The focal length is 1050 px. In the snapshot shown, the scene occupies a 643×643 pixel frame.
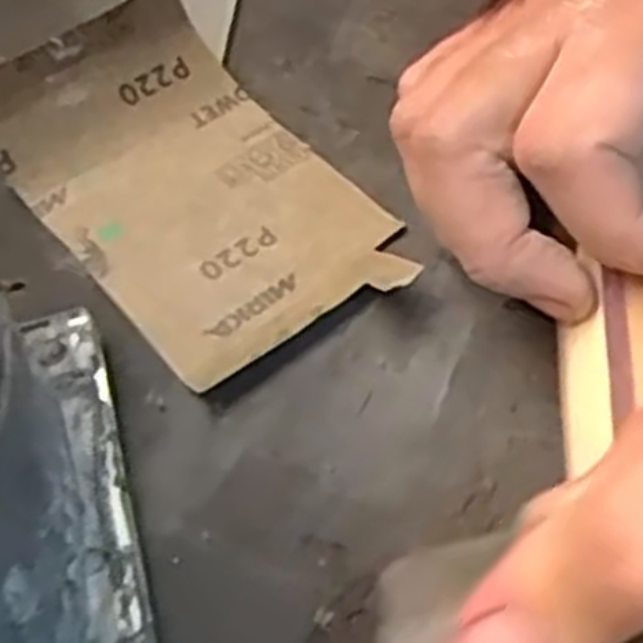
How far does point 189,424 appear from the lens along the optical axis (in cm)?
26.5

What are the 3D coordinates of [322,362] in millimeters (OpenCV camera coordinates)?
(1, 10, 272)

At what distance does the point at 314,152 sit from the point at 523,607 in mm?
170

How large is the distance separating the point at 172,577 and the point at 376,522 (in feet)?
0.148

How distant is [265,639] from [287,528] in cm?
2.4

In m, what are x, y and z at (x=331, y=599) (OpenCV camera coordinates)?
(0.003, 0.058, 0.238)

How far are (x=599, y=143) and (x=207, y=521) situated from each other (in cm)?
12.1

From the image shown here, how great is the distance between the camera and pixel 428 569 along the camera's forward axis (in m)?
0.211

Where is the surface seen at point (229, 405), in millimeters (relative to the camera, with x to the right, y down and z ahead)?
(-22, 19, 267)

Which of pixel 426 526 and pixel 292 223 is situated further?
pixel 292 223

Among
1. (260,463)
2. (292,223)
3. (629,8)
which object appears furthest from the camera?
(292,223)

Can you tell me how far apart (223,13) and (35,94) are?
7.6 cm

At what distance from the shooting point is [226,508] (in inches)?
9.89

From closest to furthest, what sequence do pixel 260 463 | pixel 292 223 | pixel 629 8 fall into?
pixel 629 8, pixel 260 463, pixel 292 223

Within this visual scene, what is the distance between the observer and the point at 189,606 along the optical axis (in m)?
0.241

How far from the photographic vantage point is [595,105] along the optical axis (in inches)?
8.73

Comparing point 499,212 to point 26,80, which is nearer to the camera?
point 499,212

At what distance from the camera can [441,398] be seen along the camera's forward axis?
263mm

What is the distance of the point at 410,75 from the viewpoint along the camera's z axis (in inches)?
11.16

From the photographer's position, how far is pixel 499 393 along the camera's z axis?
26.1 cm

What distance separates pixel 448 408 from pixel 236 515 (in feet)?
0.181

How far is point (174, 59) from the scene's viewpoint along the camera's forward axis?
321 mm

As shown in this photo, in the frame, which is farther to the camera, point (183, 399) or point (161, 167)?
point (161, 167)
